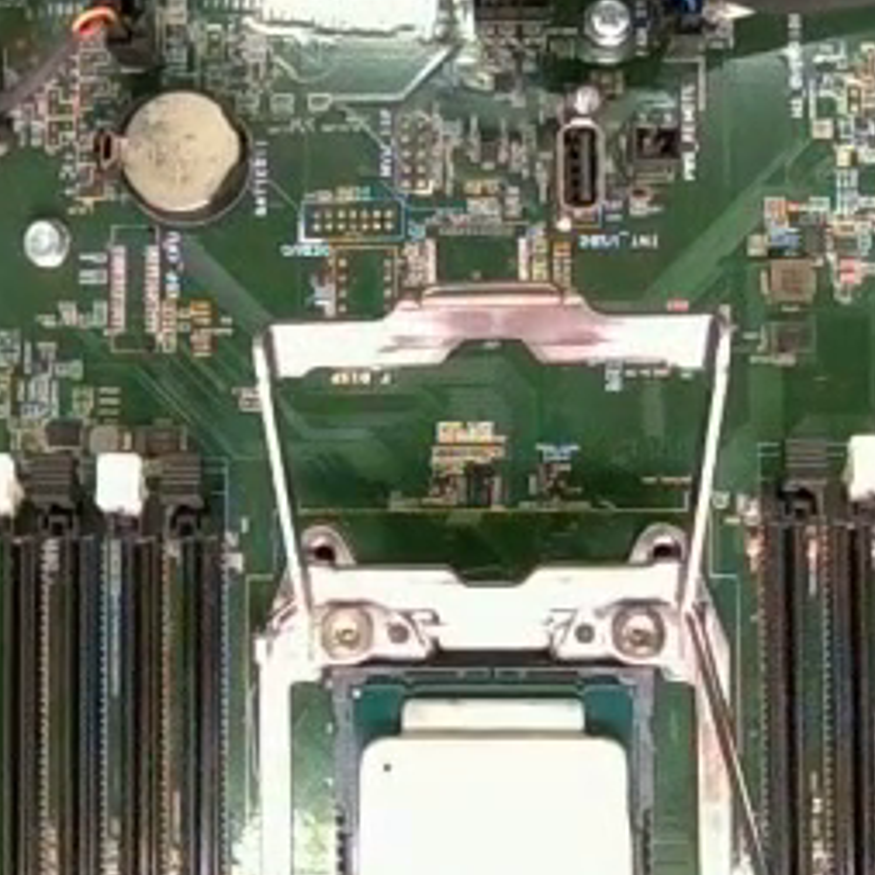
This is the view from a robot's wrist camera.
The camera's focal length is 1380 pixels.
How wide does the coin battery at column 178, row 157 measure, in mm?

23 mm, roughly.

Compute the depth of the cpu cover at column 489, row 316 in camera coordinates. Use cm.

That's 22.3 cm.

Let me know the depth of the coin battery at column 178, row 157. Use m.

Somewhere near 0.224 m.

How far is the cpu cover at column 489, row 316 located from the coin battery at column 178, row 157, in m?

That's roughly 0.057 m.

